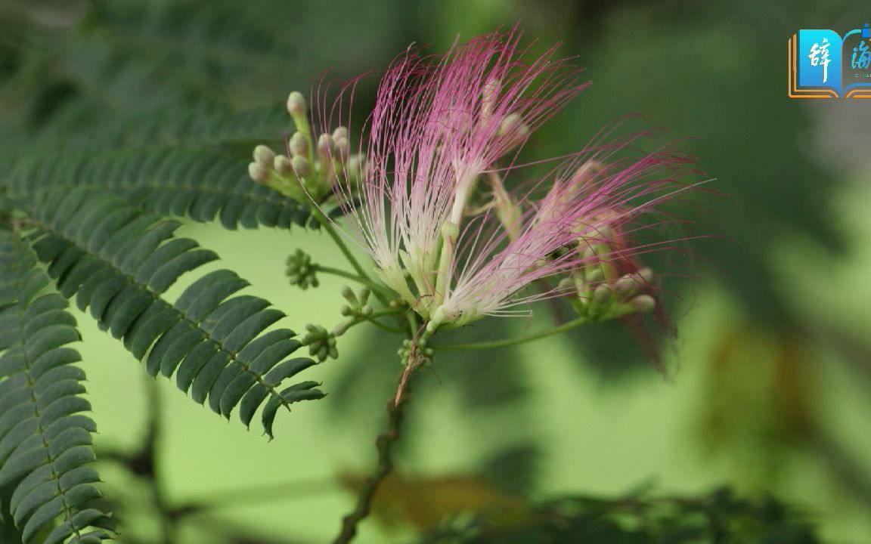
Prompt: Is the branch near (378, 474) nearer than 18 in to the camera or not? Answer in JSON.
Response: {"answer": true}

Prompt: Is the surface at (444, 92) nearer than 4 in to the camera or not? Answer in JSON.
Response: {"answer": false}

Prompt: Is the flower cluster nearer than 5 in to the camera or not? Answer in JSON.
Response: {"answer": false}

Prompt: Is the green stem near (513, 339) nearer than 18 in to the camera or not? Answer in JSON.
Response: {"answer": true}

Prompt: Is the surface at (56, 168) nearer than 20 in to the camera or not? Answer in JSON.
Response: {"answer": true}

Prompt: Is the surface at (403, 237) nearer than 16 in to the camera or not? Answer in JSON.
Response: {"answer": true}

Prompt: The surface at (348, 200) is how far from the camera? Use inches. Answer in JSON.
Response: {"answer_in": 9.4}

